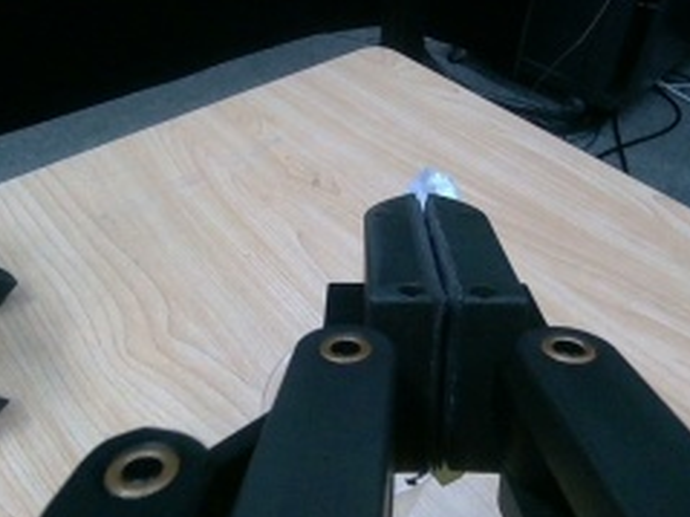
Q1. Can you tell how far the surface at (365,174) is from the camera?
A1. About 0.481 m.

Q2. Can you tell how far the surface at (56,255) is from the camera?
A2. About 0.406 m.

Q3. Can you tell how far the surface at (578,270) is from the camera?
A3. About 0.414 m.

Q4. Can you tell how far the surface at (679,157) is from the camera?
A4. About 1.586 m.

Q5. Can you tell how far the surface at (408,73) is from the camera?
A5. About 0.599 m.

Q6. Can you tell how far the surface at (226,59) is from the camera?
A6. About 1.701 m.

